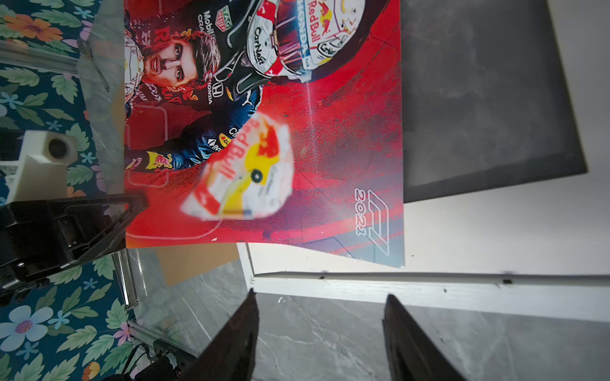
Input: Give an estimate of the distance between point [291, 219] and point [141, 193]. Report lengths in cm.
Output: 17.9 cm
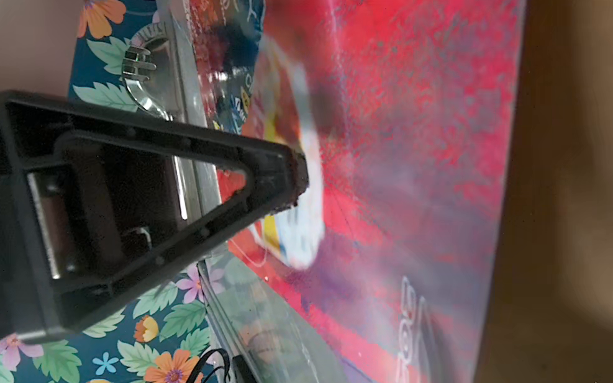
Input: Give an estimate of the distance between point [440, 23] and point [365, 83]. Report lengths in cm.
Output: 3.3 cm
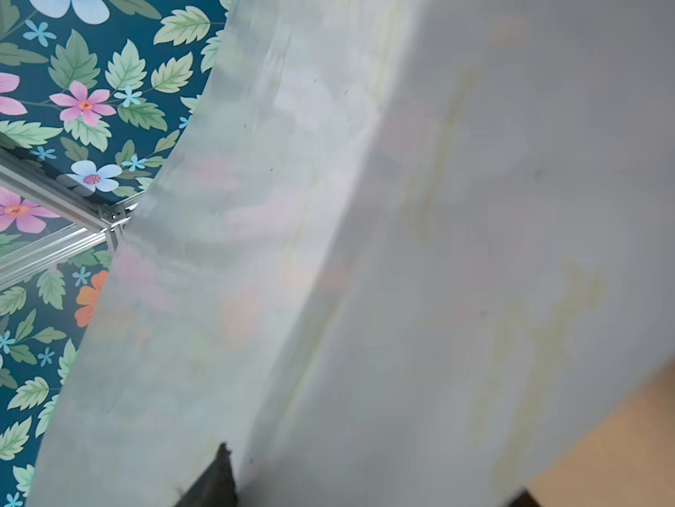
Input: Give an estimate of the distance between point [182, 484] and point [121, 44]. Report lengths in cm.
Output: 49.9 cm
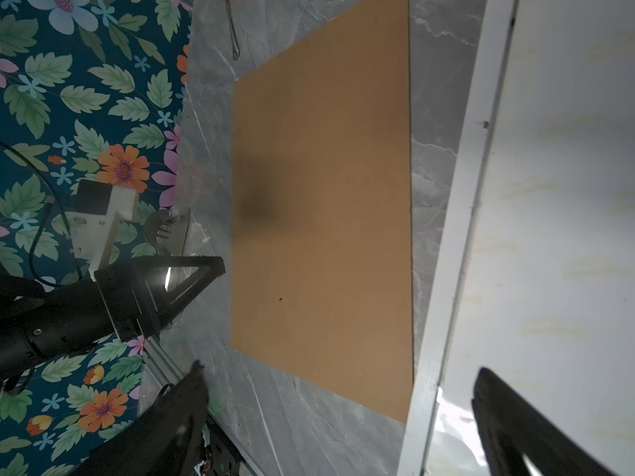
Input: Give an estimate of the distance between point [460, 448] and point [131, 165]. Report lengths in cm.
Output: 73.0 cm
